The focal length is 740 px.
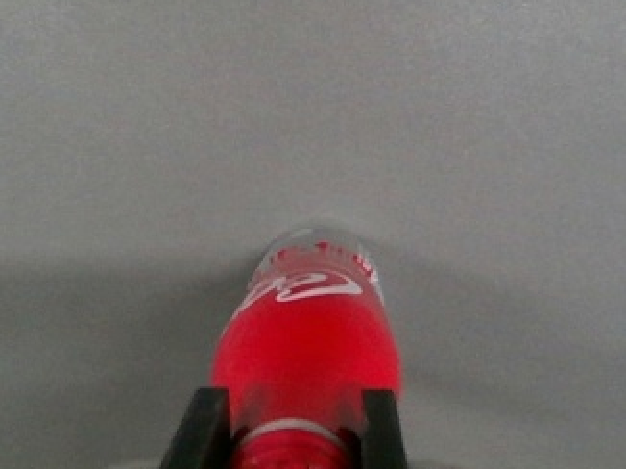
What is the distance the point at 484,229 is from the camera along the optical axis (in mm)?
298

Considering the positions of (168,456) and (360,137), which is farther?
(360,137)

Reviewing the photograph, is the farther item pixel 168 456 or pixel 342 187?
pixel 342 187

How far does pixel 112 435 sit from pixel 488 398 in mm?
156

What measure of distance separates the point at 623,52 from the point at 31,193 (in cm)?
24.5

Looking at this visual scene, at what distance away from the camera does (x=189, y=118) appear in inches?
11.64

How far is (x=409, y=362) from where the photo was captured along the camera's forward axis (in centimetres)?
30.6

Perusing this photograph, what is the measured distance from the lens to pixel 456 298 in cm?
30.3

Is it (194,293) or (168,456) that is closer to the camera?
(168,456)

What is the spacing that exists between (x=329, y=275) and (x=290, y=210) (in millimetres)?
91

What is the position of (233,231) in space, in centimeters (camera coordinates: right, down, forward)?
(-3.2, -0.2, 30.1)

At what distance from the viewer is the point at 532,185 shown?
29.6 centimetres

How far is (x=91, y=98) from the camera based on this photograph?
0.969 ft

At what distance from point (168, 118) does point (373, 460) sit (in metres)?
0.204

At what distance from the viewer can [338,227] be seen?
30.0 centimetres

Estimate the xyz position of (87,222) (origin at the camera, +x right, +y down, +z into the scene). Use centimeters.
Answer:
(-9.1, -0.6, 30.2)

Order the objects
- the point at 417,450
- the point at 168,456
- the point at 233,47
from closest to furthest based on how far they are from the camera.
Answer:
the point at 168,456 < the point at 233,47 < the point at 417,450

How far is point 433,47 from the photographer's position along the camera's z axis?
11.38 inches

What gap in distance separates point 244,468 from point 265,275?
0.351 ft

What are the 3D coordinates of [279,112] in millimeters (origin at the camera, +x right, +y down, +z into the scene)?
(-13, -49, 294)

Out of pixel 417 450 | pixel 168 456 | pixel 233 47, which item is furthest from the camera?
pixel 417 450

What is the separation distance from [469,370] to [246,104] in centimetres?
14.1

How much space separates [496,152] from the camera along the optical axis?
294 mm
